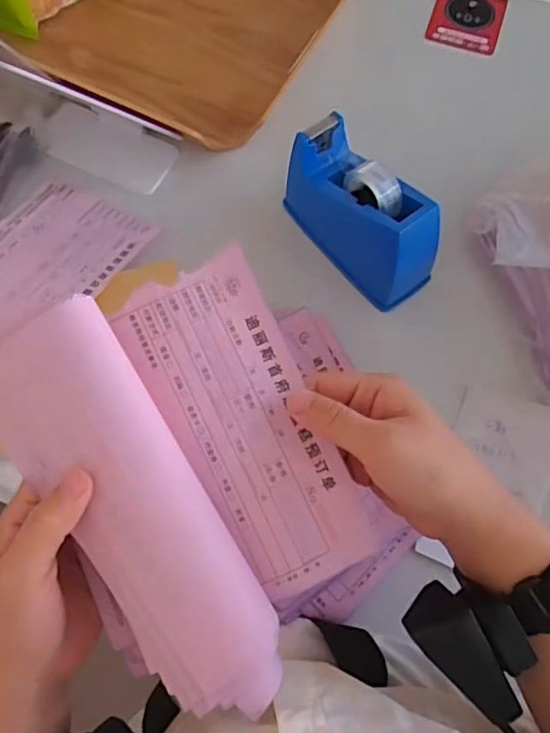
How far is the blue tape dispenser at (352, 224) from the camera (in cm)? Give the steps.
Edges: (293, 141), (429, 278)
Real span ≈ 15.8 cm
Span in the image = √((429 − 293)² + (278 − 141)²) = 193 px
Focal length ≈ 560 px
Depth = focal length × real span ÷ span in the image = 560 × 15.8 ÷ 193 = 45.8 cm
